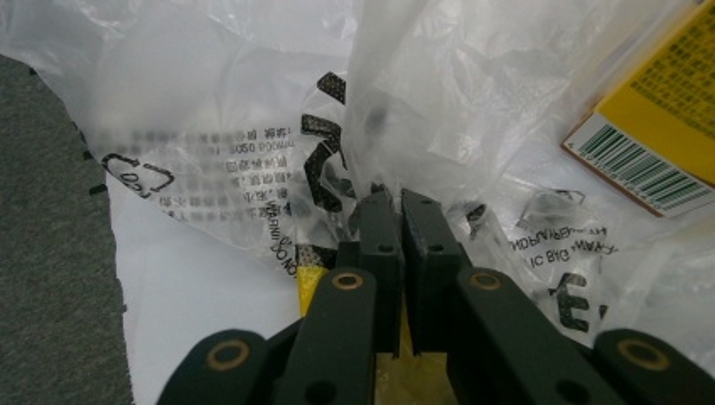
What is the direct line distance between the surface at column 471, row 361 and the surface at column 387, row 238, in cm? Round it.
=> 3
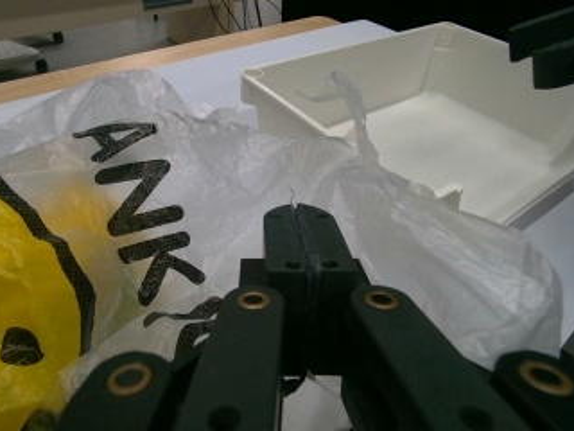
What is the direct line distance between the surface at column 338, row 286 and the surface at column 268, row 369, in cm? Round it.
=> 3
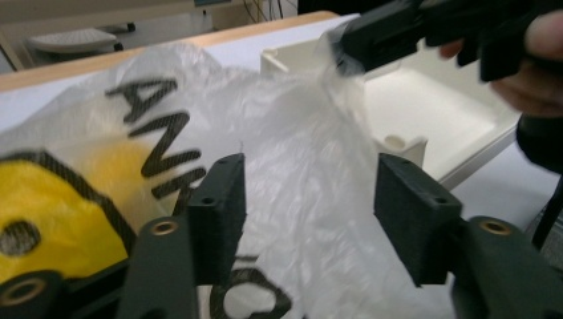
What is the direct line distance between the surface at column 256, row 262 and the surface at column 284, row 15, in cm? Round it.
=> 191
